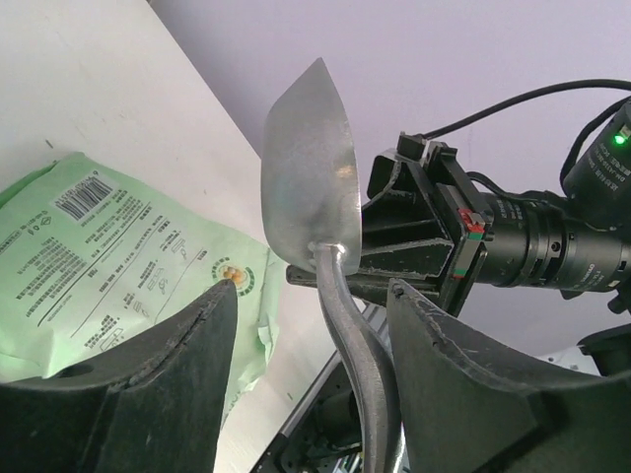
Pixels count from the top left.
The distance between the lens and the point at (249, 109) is 0.779 metres.
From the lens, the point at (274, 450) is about 0.480 metres away.
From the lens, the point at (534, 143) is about 0.607 metres away.
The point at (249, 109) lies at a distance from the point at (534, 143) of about 0.480 metres.
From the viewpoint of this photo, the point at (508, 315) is 0.727 metres away.
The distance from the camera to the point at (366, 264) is 0.208 metres.
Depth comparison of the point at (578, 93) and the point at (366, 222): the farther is the point at (578, 93).
